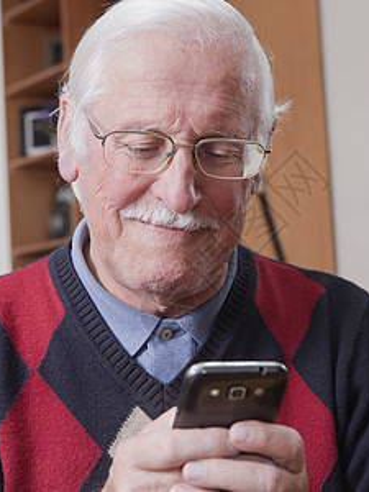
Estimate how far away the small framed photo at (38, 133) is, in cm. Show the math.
Edge pixels: (38, 105), (38, 154)
Real size ≈ 20.7 cm
Size in the image = 154 - 105 = 49 px
Focal length ≈ 840 px
Distance from the camera = focal length · real size / size in the image = 840 · 20.7 / 49 = 354.9 cm
